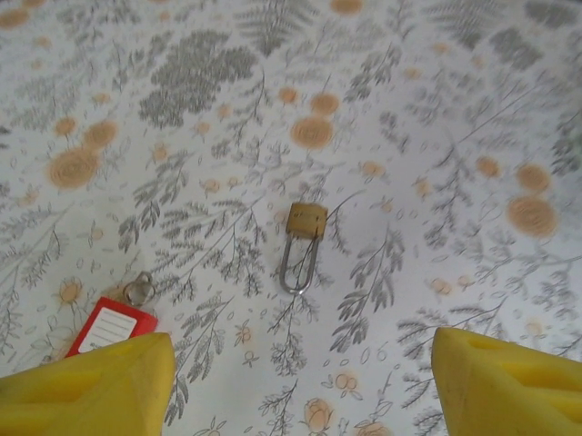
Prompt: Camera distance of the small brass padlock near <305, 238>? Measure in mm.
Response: 282 mm

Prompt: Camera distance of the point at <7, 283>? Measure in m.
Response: 0.265 m

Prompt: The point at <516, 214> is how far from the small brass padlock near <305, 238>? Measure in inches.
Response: 7.0 in

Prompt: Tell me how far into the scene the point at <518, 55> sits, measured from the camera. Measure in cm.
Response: 39.1 cm

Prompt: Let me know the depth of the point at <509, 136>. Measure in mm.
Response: 334 mm

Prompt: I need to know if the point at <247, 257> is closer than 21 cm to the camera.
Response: No

